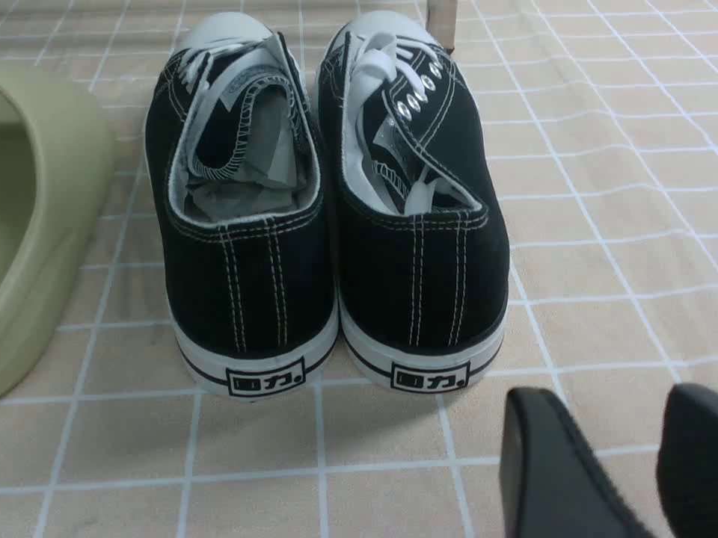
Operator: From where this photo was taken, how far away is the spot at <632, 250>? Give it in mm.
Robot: 340 millimeters
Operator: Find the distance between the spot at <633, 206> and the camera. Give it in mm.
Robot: 366 millimeters
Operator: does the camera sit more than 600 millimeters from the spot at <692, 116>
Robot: no
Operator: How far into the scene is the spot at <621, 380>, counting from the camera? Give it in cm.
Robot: 28.0 centimeters
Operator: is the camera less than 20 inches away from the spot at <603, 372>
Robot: yes
